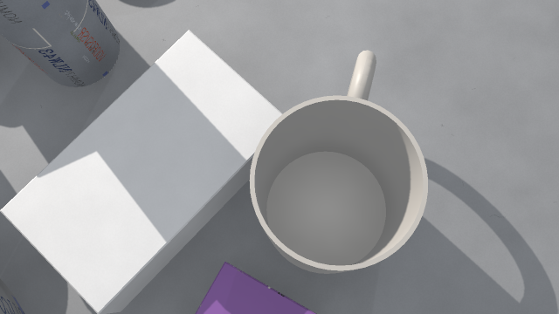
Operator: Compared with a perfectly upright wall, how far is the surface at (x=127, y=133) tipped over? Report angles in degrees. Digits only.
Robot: 90
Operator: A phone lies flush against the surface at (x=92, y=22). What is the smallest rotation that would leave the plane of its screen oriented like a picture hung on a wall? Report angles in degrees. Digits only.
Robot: 0
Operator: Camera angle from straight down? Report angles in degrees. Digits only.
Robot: 13
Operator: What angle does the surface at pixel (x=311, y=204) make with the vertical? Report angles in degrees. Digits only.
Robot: 90
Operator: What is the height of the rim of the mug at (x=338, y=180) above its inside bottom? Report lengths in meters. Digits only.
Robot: 0.10
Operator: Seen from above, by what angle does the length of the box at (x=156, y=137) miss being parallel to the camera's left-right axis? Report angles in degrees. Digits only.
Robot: 47
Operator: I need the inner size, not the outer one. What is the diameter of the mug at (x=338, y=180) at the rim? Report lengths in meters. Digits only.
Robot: 0.07
